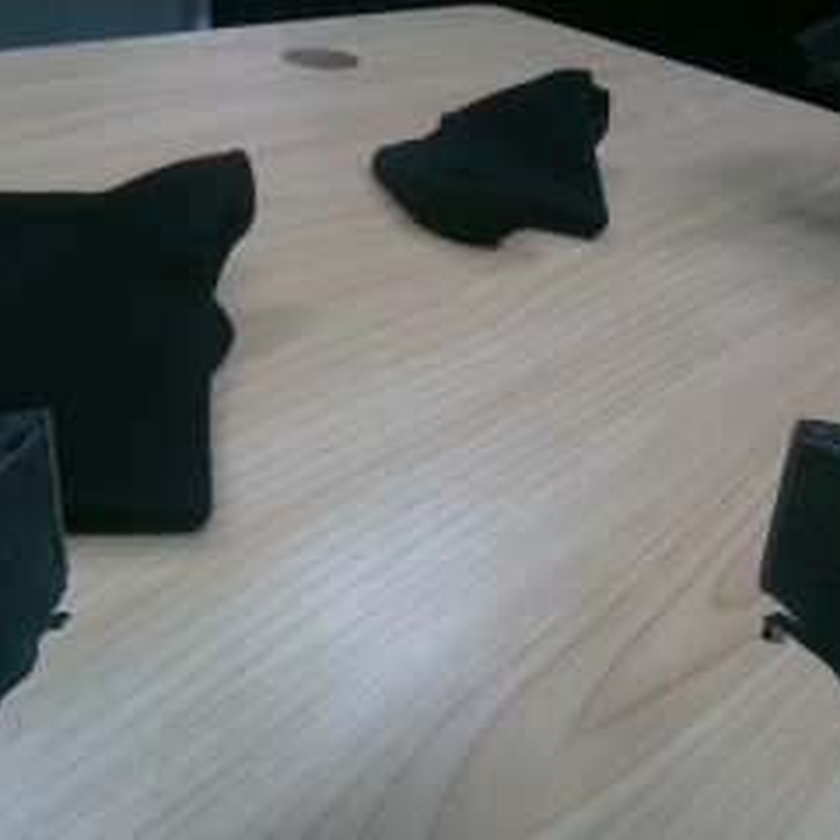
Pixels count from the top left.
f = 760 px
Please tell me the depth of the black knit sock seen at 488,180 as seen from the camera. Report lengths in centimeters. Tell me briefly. 30.1 centimetres, roughly.
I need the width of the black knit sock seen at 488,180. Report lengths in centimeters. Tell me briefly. That'd be about 9.1 centimetres.
